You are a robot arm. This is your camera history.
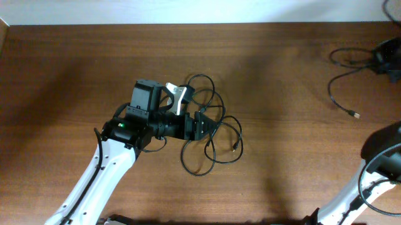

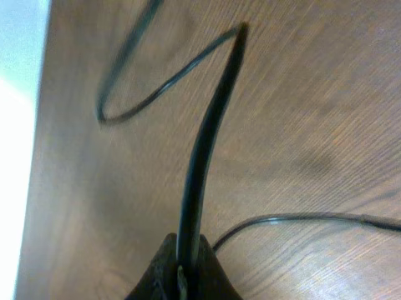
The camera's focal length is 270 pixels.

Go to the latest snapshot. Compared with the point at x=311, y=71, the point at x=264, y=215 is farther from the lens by 0.070 meters.
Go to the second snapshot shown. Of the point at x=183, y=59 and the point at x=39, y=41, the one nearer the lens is the point at x=183, y=59.
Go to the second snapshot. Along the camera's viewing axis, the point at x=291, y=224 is 0.291 meters out.
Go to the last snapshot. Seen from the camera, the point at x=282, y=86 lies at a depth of 0.247 meters.
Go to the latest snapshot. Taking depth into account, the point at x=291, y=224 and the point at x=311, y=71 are 0.157 meters apart.
